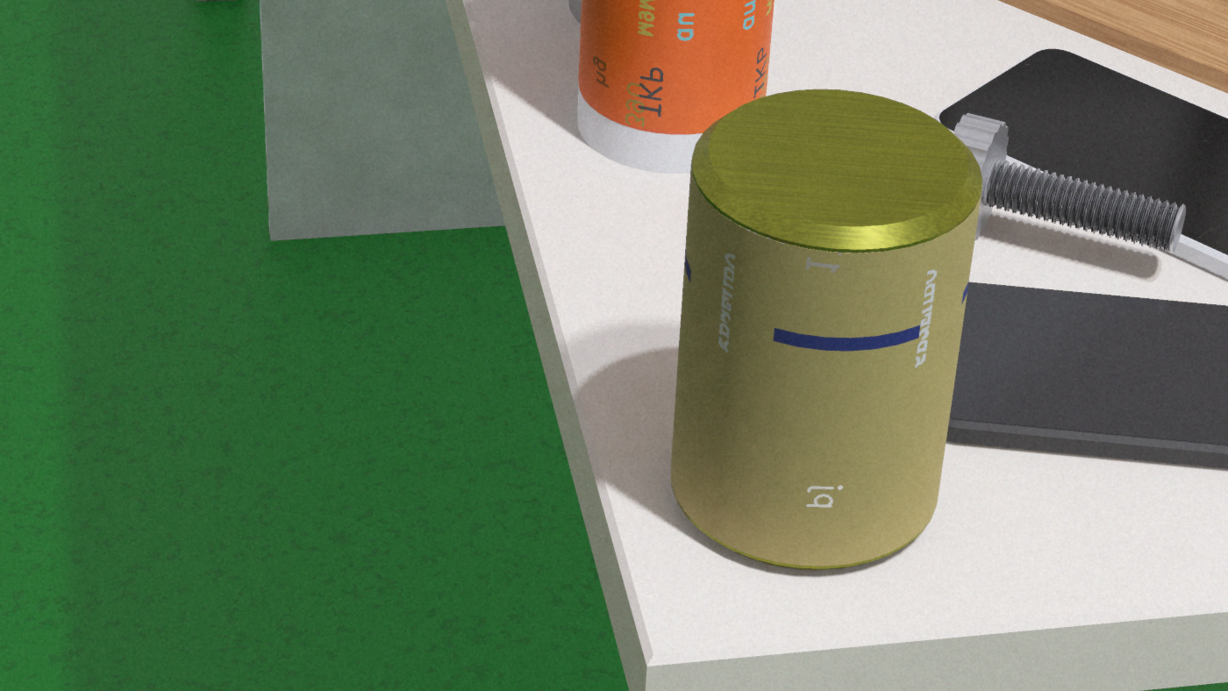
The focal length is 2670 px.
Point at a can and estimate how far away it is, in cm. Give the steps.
Position in the image: (821, 325)
Endpoints: (780, 566), (848, 90)
Apparent size = √((848 - 780)² + (566 - 90)²) = 481 px
Real size ≈ 12.7 cm
Distance = focal length · real size / apparent size = 2670 · 12.7 / 481 = 70.5 cm
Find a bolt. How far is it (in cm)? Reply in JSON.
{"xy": [1063, 194], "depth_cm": 82.8}
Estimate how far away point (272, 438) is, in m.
2.20
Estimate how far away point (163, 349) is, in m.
2.29
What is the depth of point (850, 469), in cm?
69.1
